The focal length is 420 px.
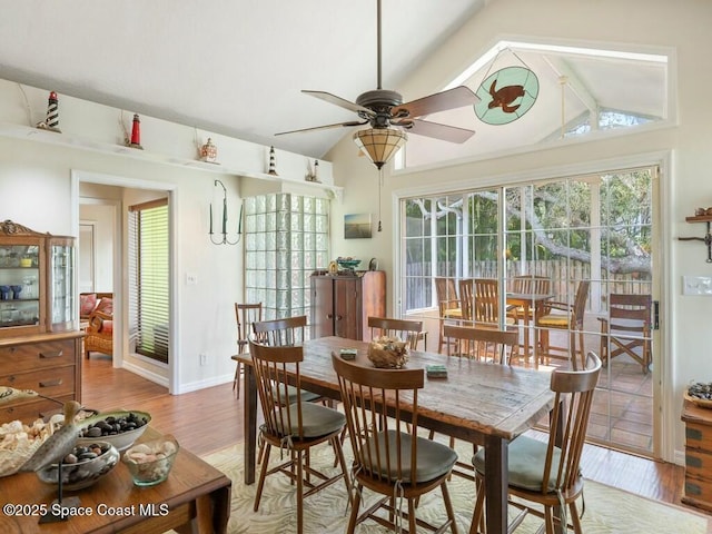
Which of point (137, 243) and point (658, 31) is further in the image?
point (137, 243)

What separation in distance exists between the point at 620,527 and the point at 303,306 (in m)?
3.54

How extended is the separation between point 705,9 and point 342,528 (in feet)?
13.3

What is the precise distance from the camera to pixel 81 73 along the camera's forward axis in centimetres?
332

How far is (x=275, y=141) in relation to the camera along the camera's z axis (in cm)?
490

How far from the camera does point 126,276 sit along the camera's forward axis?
218 inches

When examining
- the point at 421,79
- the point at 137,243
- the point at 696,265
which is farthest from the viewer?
the point at 137,243

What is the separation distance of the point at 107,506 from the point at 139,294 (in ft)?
15.5

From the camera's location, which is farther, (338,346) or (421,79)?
(421,79)

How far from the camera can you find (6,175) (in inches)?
130

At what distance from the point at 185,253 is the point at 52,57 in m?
2.07

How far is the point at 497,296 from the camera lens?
3934mm

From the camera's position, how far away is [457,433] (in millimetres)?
1832

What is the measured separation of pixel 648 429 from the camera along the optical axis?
127 inches

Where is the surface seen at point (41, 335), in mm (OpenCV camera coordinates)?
(-2498, 544, 3373)

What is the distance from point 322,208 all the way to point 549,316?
286 cm

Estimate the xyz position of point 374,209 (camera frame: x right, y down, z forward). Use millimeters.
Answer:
(210, -656, 4859)

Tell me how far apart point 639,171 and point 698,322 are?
1.15 metres

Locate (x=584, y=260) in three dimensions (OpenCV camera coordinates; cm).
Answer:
(185, -5, 344)

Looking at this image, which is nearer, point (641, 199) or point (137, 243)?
point (641, 199)

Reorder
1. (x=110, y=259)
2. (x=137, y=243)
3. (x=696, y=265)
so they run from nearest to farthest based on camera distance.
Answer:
(x=696, y=265) → (x=137, y=243) → (x=110, y=259)

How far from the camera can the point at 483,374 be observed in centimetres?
242

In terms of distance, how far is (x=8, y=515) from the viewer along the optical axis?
1178 mm
